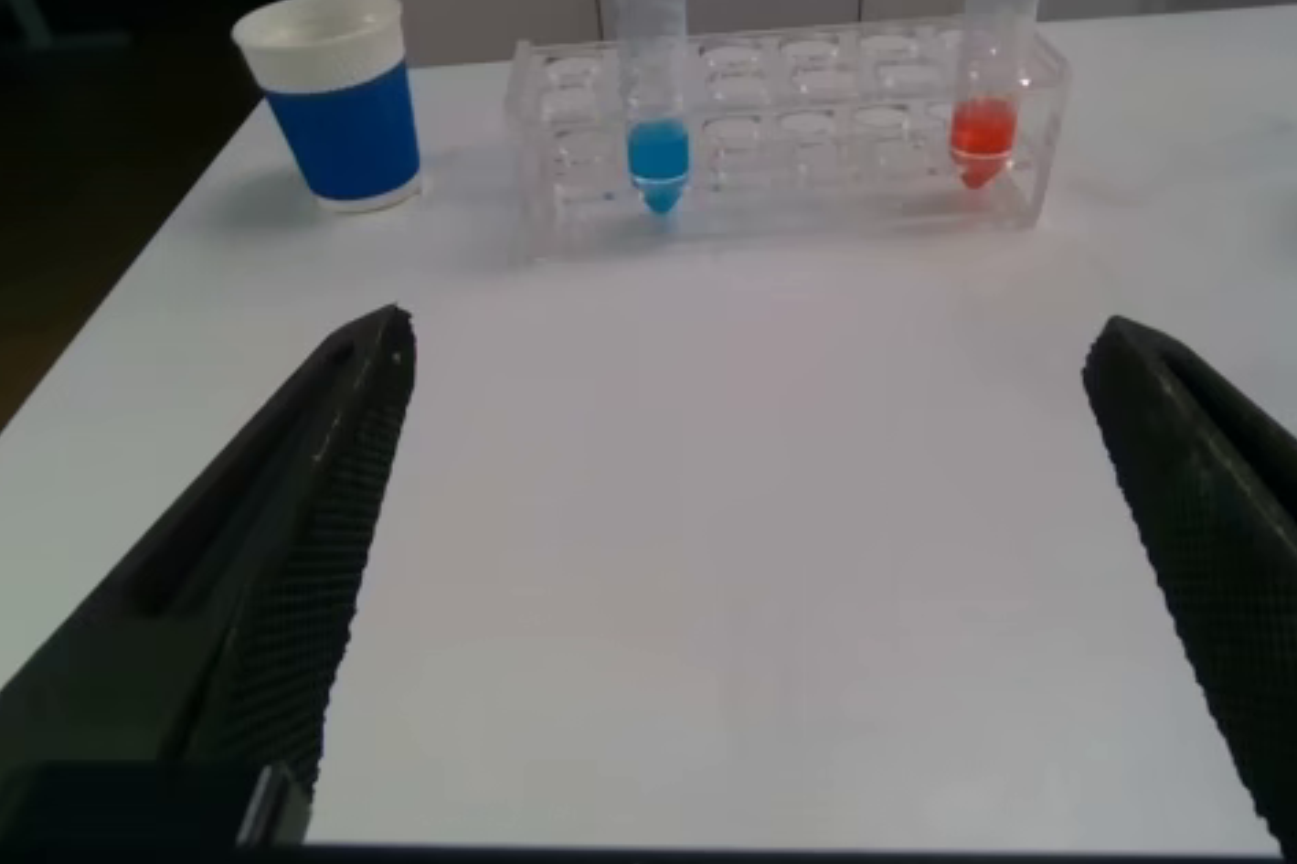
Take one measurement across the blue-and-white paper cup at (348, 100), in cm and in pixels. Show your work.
True size ≈ 6.4 cm
Endpoints: (273, 110), (409, 92)
Size in the image = sqrt((409 - 273)^2 + (110 - 92)^2) = 137 px
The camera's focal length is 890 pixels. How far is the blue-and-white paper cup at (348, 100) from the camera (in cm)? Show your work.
Depth = focal length * true size / size in the image = 890 * 6.4 / 137 = 41.6 cm
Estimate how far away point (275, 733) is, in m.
0.077
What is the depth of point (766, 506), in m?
0.292
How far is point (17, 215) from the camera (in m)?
2.158
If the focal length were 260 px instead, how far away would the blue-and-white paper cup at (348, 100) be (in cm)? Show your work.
Depth = focal length * true size / size in the image = 260 * 6.4 / 137 = 12.1 cm
